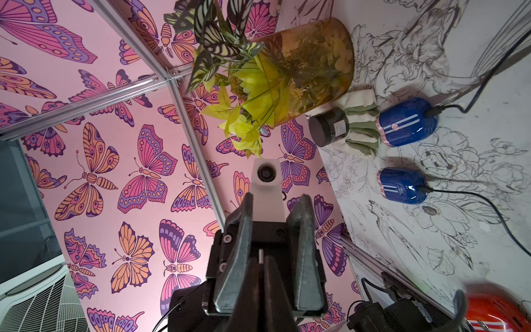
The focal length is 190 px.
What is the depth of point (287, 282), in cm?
15.4
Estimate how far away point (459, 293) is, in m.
0.287
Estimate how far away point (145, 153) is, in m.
0.667
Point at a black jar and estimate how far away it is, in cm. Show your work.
Position in the image: (328, 129)
Edge pixels: (311, 134), (347, 119)
Size in pixels = sqrt((347 - 311)**2 + (134 - 119)**2) = 39 px
Actual size ~ 8.2 cm
Distance from the camera = focal length * actual size / size in pixels = 190 * 8.2 / 39 = 39.9 cm
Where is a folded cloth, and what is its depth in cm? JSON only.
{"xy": [362, 124], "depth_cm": 35.8}
